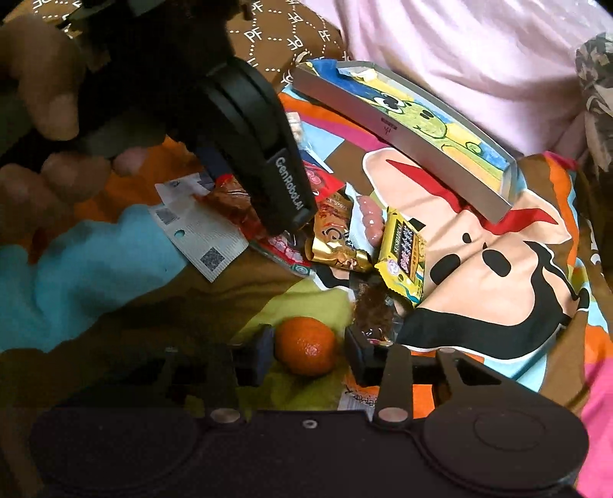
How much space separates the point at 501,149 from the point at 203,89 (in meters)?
0.550

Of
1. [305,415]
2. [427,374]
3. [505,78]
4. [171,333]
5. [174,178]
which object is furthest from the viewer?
[505,78]

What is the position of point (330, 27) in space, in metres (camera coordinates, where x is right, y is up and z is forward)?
(0.042, 0.470, 0.425)

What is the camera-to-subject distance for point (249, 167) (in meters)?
0.098

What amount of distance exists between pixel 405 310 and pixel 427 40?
554 millimetres

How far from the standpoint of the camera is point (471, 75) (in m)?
0.413

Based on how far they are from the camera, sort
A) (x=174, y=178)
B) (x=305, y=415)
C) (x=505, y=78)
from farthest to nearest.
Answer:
(x=505, y=78)
(x=174, y=178)
(x=305, y=415)

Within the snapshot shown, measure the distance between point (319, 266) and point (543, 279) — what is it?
24.0 centimetres

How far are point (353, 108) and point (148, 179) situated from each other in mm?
263

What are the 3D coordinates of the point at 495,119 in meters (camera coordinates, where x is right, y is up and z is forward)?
(0.380, 0.296, 0.441)

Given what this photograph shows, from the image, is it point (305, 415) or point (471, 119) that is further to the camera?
point (471, 119)

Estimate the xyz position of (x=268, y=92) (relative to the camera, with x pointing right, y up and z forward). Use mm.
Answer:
(-13, 55, 80)

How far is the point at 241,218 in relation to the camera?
7.25 inches

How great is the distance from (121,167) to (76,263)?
7.6 centimetres

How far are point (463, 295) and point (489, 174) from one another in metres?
0.307

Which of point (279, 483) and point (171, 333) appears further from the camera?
point (171, 333)

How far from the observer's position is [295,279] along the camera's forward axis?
19.5 cm

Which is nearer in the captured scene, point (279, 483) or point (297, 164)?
point (279, 483)

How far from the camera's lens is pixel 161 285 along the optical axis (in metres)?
0.160

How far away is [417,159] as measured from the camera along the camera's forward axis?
0.319 meters

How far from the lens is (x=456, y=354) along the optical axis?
0.282ft

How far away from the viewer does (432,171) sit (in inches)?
12.41

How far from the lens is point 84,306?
119mm
